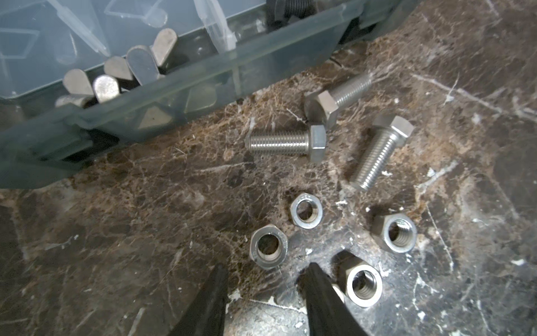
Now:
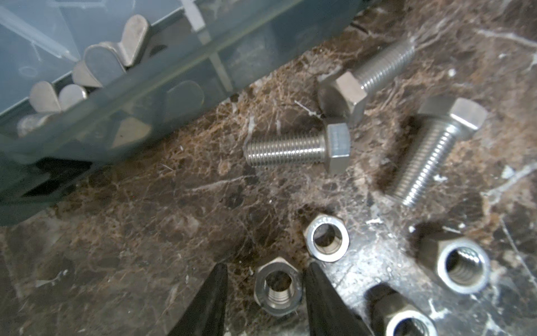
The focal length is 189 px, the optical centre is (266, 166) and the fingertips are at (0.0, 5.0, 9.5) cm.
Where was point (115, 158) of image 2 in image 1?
[139, 138]
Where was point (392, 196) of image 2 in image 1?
[354, 183]
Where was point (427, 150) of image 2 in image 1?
[377, 150]
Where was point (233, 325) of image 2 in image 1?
[228, 283]
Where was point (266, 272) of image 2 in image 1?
[260, 234]
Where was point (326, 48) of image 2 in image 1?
[311, 72]
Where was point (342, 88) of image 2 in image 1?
[322, 101]
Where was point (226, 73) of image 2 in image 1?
[239, 82]
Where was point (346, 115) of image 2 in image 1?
[324, 121]
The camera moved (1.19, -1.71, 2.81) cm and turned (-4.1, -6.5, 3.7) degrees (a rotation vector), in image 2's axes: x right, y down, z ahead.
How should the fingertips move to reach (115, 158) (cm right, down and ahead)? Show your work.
In image 1: (139, 138)
Lens distortion: small
Without the rotation = (139, 138) rotated by (4.1, 6.5, -3.7) degrees = (165, 134)
Shift in x = 165 - 115 = 50 px
Pixels from centre = 165 - 266 = -101 px
Depth = (focal length · move right - pixels from centre · move ahead) / shift = (189 · 1.19 - (-101) · 2.81) / 50 = (224.91 - (-283.81)) / 50 = 508.72 / 50 = 10.2 cm
Right of the camera = (x - centre x) · depth / focal length = (115 - 266) · 10.2 / 189 = -8.1 cm
Down from the camera = (y - centre y) · depth / focal length = (158 - 166) · 10.2 / 189 = -0.4 cm
Offset = (right, down, depth) - fingertips = (-8.1, -0.4, 10.2) - (0.0, 5.0, 9.5) = (-8.1, -5.4, 0.7) cm
Between the fingers? no
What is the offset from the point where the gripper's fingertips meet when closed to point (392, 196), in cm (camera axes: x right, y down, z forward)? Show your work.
In image 1: (354, 183)
Lens distortion: small
Without the rotation = (354, 183) rotated by (4.1, 6.5, -3.7) degrees = (382, 163)
Shift in y = 163 - 196 = -33 px
Pixels from centre = 163 - 166 = -3 px
Depth = (focal length · move down - pixels from centre · move ahead) / shift = (189 · (-1.71) - (-3) · 2.81) / (-33) = (-323.19 - (-8.43)) / (-33) = -314.76 / (-33) = 9.5 cm
Right of the camera = (x - centre x) · depth / focal length = (392 - 266) · 9.5 / 189 = 6.3 cm
Down from the camera = (y - centre y) · depth / focal length = (196 - 166) · 9.5 / 189 = 1.5 cm
Offset = (right, down, depth) - fingertips = (6.3, 1.5, 9.5) - (0.0, 5.0, 9.5) = (6.3, -3.5, 0.0) cm
Between the fingers? no
